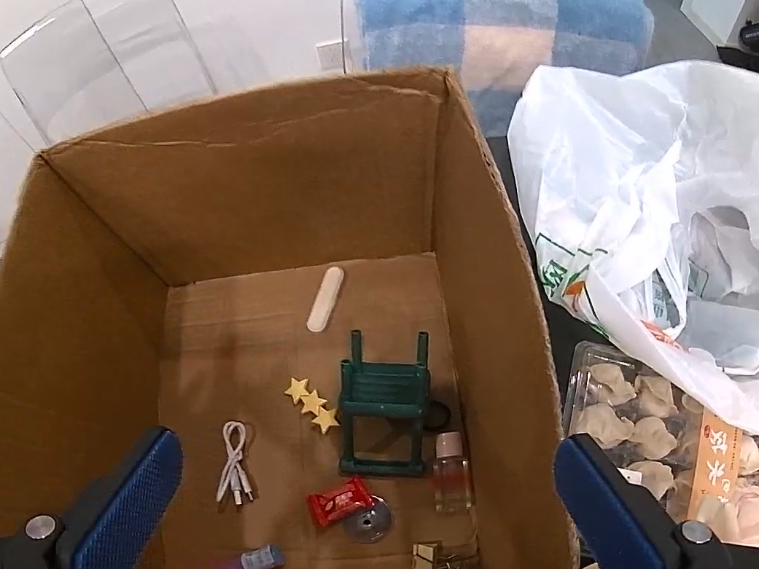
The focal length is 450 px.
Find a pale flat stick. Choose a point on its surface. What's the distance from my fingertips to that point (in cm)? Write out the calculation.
Where the fingertips would meet: at (369, 428), depth ≈ 12.9 cm
Pale flat stick: at (327, 299), depth ≈ 38.6 cm
Ahead = object depth − fingertip depth = 38.6 − 12.9 = 25.7 cm
Right of the fingertips ≈ -3.5 cm
Down from the fingertips ≈ -4.1 cm
Total distance = √(ahead² + right² + down²) = √(25.7² + (-3.5)² + (-4.1)²) = 26.3 cm
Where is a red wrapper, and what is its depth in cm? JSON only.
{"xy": [337, 501], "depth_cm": 31.1}
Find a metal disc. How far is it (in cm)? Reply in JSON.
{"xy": [369, 525], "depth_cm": 31.1}
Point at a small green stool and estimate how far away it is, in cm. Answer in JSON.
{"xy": [386, 408], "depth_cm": 30.1}
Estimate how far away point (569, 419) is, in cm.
32.8
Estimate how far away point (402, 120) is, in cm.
25.0
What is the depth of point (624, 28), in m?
0.440
